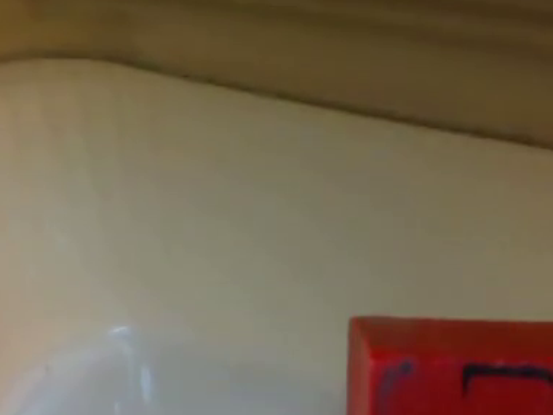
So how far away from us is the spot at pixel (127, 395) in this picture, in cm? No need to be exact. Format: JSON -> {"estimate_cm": 35}
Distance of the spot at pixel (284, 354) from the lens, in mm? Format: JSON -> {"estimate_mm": 358}
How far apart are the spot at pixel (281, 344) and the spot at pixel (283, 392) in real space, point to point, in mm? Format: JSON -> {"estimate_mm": 20}
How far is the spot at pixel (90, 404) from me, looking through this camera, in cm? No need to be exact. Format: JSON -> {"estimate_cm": 34}
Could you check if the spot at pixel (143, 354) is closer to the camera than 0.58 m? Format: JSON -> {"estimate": true}
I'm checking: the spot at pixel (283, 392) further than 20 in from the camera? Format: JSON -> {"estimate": false}
